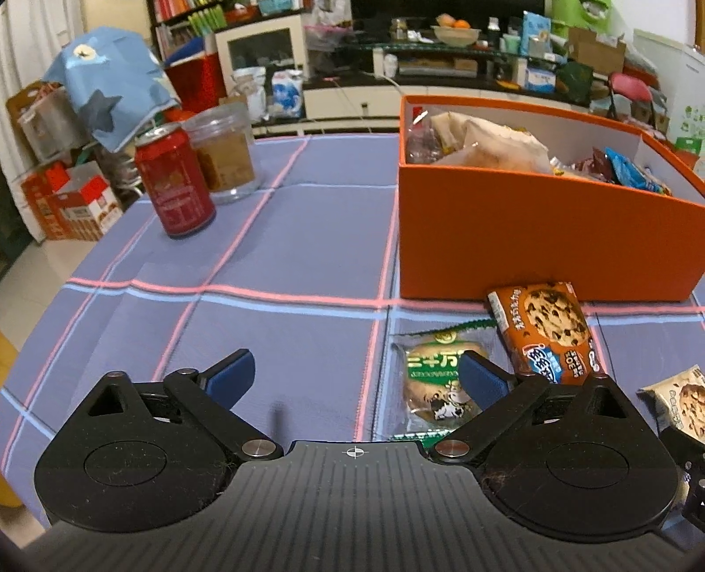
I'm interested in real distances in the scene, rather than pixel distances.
1. What's the straight distance from the spot at pixel (x=624, y=138) over to the spot at pixel (x=361, y=115)? Reply in plain English.
About 132.5 cm, straight-line.
2. How far does the spot at pixel (x=302, y=186) sit from the spot at pixel (x=125, y=202)? Reply in plain English.
My estimate is 126.4 cm.
3. Can you tell how far the spot at pixel (x=266, y=364) is from the camera? Reply in plain English.
That's 20.3 cm.
4. Along the viewing direction, how far away is the spot at pixel (x=125, y=202)? Reply in plain English.
Around 115.6 cm.
5. I wonder if the spot at pixel (x=239, y=307) is further away from the camera than the spot at pixel (x=302, y=186).
no
6. Please tell me the depth of the spot at pixel (x=361, y=115) as seen from the camera. Reply in plain English.
The camera is 140.4 cm from the spot at pixel (x=361, y=115).
